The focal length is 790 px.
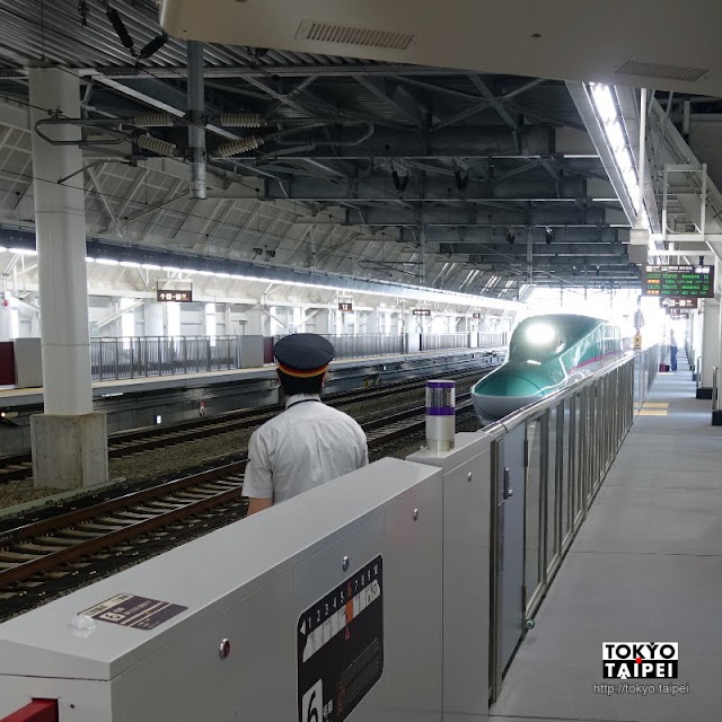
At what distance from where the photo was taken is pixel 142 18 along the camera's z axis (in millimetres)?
8328

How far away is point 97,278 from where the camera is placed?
86.0ft

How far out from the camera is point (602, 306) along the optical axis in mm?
72375

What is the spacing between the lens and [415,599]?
2.56 m

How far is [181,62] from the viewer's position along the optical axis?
31.3 ft

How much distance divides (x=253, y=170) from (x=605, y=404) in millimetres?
12920

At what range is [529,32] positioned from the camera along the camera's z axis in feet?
9.53

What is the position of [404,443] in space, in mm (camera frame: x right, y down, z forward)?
(868, 1656, 15688)

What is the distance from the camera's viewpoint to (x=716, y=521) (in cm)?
675

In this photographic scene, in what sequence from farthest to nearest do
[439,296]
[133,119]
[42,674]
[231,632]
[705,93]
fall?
1. [439,296]
2. [133,119]
3. [705,93]
4. [231,632]
5. [42,674]

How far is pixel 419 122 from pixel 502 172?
544cm

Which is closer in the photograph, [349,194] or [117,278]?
[349,194]

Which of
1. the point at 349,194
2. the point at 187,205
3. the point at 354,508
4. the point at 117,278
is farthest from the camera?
the point at 117,278

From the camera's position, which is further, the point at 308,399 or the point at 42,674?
the point at 308,399

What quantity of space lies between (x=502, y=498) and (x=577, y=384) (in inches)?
115

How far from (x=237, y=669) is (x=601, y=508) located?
21.2ft

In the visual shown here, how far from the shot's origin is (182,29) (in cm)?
285

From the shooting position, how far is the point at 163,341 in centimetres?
2103

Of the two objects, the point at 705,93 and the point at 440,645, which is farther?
the point at 705,93

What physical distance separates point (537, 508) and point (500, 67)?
2710 mm

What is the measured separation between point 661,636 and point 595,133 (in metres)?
4.52

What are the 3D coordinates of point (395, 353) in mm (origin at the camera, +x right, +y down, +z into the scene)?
(1613, -344, 36812)

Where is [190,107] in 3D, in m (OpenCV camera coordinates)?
(-1.93, -2.86, 8.87)
